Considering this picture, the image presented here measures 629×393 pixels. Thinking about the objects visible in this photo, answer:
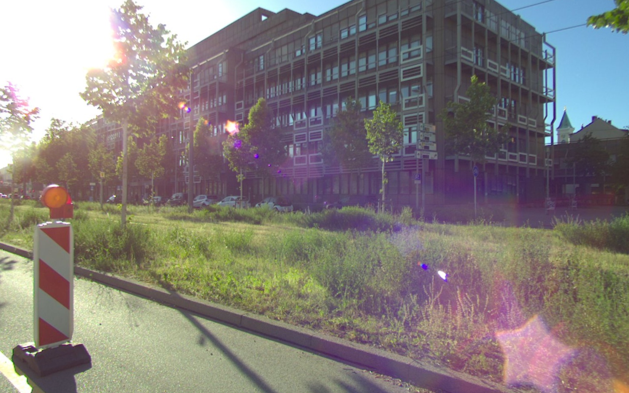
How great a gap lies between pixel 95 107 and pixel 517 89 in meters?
45.7

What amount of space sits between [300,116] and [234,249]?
40.6 meters

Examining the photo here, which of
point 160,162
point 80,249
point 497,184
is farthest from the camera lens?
point 497,184

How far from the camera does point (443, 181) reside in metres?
36.2

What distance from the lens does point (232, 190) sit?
57.0 meters

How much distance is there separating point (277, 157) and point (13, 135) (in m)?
27.1

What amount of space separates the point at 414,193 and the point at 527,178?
12596mm

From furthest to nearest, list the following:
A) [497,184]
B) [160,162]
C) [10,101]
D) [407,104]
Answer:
[497,184]
[407,104]
[160,162]
[10,101]

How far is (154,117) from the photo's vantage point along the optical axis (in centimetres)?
1061

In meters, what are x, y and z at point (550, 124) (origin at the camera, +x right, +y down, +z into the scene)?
(28.13, -8.34, 51.03)

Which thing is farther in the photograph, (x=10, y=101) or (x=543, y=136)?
(x=543, y=136)

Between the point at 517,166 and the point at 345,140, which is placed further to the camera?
the point at 517,166

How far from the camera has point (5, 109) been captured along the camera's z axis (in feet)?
51.5

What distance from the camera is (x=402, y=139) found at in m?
17.7

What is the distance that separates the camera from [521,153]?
47.6 meters

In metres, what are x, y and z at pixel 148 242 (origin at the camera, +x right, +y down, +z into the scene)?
(-3.92, 1.06, 9.87)

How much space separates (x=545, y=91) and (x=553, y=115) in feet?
11.1

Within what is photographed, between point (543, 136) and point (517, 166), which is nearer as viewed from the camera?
point (517, 166)

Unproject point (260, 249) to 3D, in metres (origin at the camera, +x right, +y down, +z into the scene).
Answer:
(-1.27, 1.21, 9.87)

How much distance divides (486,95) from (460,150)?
142 inches

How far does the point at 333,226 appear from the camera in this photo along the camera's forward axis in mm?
17534

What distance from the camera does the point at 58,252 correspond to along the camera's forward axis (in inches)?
351

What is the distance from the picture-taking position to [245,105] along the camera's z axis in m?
58.2
